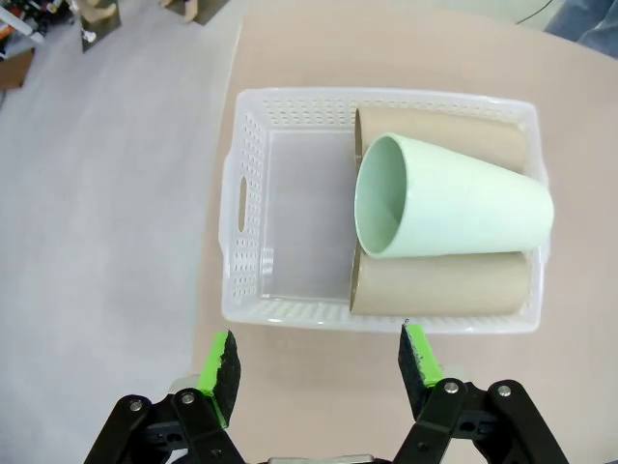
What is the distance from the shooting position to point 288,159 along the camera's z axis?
37.0cm

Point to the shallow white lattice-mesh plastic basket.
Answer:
(246, 193)

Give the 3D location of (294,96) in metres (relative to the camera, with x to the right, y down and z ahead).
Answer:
(-0.013, -0.129, 0.304)

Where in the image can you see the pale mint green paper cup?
[449, 208]

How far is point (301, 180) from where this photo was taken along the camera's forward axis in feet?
1.205

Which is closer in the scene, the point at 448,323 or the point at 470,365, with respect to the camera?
the point at 448,323

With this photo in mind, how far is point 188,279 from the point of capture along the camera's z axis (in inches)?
49.21

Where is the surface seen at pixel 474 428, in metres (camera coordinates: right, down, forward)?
(0.052, 0.059, 0.089)

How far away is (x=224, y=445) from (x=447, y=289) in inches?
9.09

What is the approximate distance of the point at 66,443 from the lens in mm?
1312

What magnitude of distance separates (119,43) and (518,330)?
1.885 meters

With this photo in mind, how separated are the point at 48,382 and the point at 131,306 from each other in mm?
777

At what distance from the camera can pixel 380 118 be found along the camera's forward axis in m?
0.281

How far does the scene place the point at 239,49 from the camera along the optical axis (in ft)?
1.255

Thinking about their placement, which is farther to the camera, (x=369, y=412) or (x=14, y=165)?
(x=14, y=165)

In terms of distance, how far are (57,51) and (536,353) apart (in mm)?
2360

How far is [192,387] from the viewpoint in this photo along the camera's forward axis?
10.0cm

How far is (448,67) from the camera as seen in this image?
347 millimetres

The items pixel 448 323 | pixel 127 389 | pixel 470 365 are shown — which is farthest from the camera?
pixel 127 389
